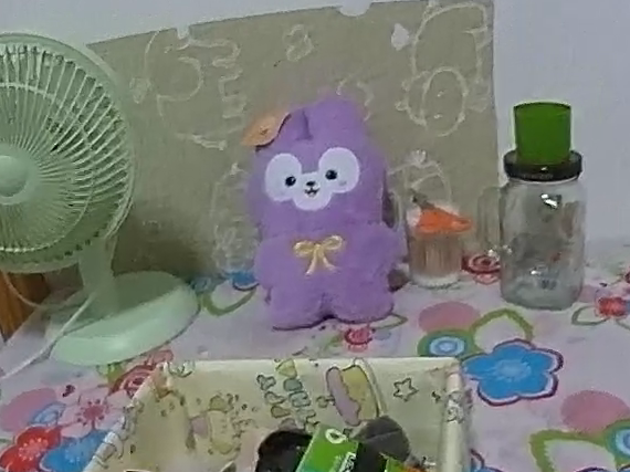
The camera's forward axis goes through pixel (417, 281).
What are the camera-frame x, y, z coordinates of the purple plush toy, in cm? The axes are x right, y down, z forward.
(-8.3, -3.8, 62.4)

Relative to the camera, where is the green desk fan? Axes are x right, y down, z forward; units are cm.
(-31.6, -10.2, 47.9)

